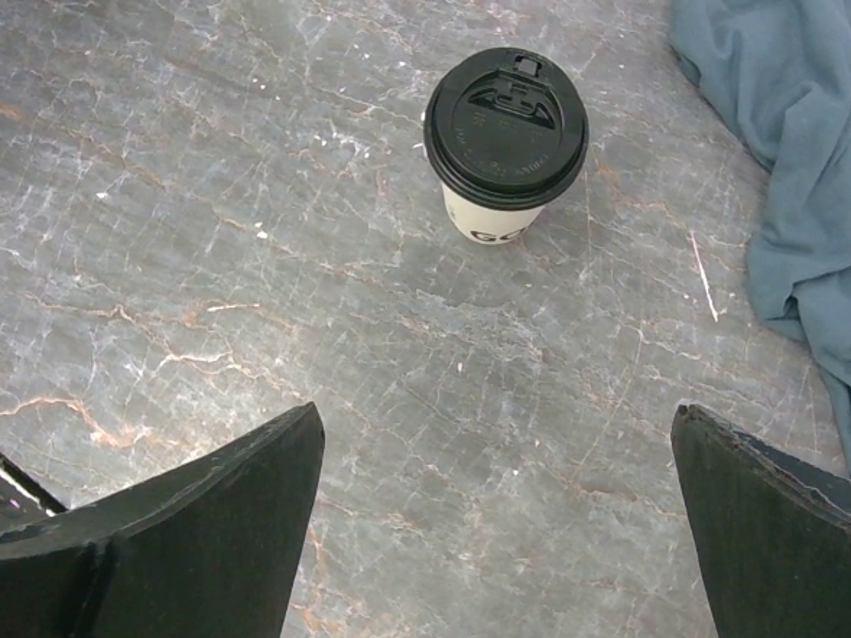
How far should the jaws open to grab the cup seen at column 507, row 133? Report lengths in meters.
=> roughly 0.090 meters
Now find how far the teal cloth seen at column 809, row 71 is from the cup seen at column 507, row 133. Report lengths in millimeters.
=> roughly 243 millimeters
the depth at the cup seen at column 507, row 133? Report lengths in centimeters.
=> roughly 32.9 centimeters
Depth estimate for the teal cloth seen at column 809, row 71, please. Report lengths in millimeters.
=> roughly 426 millimeters
